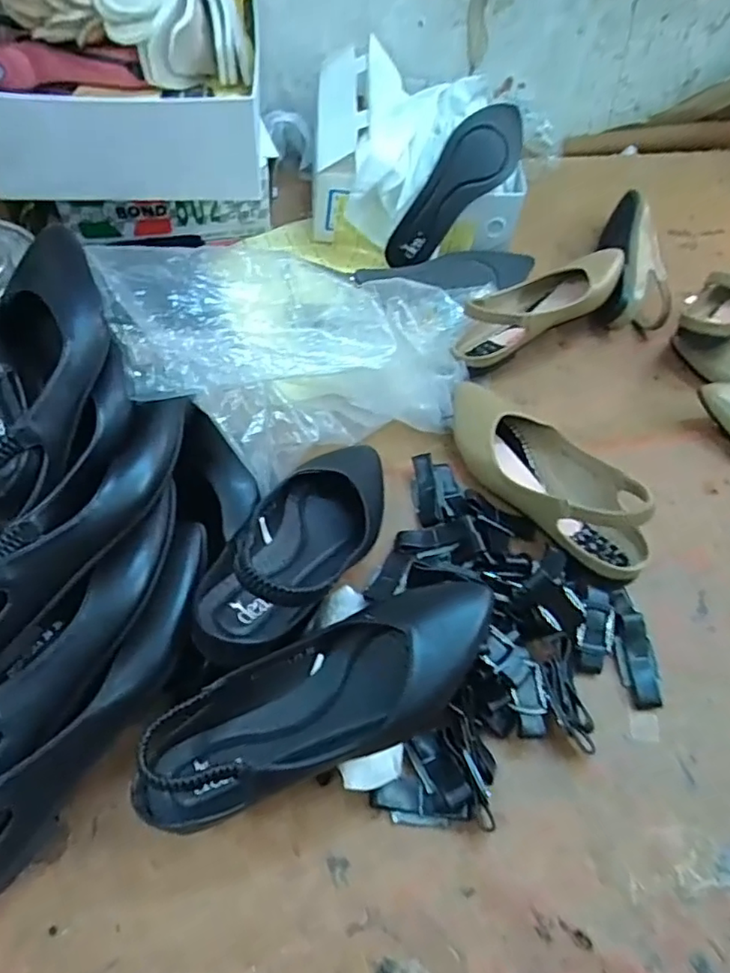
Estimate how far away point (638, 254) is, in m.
0.696
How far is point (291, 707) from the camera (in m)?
0.338
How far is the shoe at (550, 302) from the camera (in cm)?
67.0
